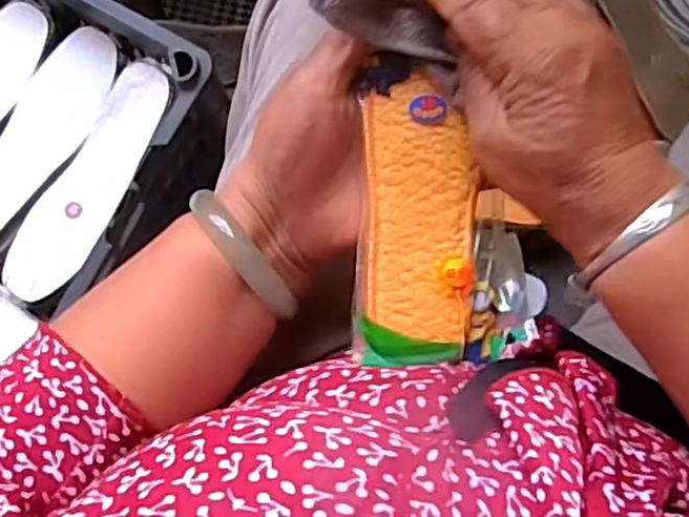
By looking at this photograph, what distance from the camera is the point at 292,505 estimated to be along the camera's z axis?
21.4cm

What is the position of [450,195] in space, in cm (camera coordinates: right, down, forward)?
(4.9, -2.9, 33.4)

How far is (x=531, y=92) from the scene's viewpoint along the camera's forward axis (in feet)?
0.93

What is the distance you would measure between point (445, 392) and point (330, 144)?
0.12 meters

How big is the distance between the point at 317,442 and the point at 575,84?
0.17 meters

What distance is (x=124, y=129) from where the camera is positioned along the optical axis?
59.6 centimetres

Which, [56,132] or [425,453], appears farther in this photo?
[56,132]

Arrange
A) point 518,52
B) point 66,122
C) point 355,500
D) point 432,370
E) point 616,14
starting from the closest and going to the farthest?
point 355,500, point 518,52, point 432,370, point 66,122, point 616,14

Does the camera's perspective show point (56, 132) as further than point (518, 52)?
Yes

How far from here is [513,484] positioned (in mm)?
234

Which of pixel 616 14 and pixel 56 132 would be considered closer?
pixel 56 132

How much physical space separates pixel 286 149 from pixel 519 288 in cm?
13.4

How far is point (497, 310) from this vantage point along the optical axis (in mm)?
345

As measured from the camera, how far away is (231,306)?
1.049 feet

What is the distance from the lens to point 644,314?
0.966 ft

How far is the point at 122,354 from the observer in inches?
11.94

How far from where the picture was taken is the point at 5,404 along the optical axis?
0.30 metres

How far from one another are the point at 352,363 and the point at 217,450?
0.10 metres

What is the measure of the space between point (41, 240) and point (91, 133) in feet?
0.33

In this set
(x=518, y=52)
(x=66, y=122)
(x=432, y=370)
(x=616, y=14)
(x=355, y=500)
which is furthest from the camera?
(x=616, y=14)

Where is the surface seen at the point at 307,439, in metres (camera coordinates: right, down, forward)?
(-0.012, 0.060, 0.237)

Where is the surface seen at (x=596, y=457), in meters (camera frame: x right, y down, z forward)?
(0.086, 0.068, 0.251)

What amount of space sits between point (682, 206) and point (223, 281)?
0.626ft
